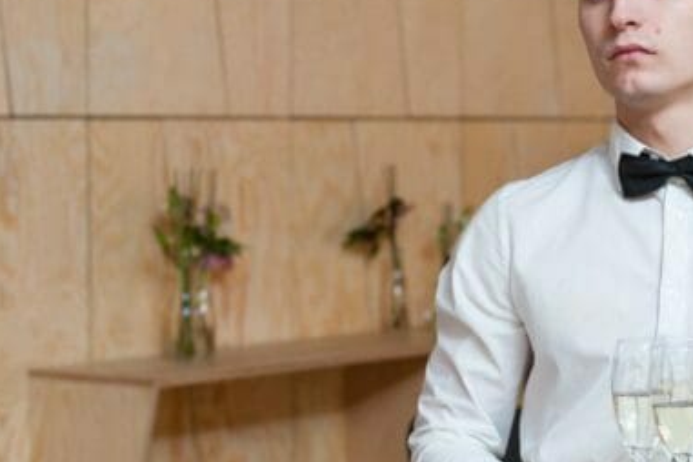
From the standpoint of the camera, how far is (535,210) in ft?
7.83

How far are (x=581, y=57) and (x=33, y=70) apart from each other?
1856 mm

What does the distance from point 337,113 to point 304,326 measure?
0.51 m

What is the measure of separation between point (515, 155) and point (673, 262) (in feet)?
10.5

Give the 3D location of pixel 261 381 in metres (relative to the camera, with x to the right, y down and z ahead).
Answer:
(-0.20, 0.35, 4.87)

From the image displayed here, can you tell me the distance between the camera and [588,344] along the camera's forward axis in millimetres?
2270

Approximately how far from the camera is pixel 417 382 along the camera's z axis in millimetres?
4992

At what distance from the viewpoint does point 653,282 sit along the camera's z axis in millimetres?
2276

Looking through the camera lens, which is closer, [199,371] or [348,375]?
[199,371]

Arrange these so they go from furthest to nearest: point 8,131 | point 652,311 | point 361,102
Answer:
point 361,102, point 8,131, point 652,311

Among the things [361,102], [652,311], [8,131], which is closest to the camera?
[652,311]

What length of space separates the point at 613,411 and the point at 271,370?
7.20 feet

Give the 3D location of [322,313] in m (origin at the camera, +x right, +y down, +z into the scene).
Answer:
(-0.06, 0.20, 4.97)

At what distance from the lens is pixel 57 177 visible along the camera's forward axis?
14.3ft

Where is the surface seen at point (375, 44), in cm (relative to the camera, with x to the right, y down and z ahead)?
(7, -45, 506)

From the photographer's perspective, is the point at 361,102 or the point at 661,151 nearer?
the point at 661,151

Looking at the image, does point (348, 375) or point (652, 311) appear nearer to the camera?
point (652, 311)

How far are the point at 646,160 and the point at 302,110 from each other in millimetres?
2649

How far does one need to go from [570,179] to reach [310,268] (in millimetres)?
2562

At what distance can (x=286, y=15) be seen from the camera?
15.9ft

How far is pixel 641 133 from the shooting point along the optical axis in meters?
2.32

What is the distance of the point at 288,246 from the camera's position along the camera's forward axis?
4.88 meters

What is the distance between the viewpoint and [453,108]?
5.27m
